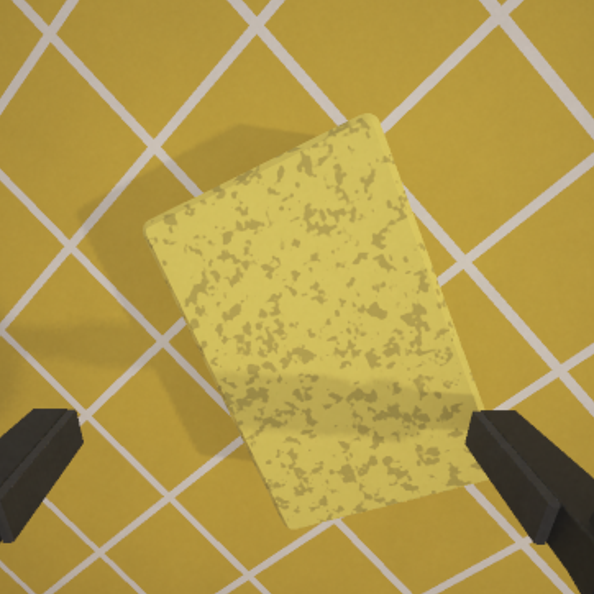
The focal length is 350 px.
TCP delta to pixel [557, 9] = Right: 3.1 inches; up: 4.0 inches; forward: 1.9 inches.
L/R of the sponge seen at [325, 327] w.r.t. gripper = Right.
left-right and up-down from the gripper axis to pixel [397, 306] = Right: 1.2 inches; up: 1.1 inches.
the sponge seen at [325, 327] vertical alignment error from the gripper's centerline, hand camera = Up: 0.8 inches.
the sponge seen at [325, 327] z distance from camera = 3.7 inches.
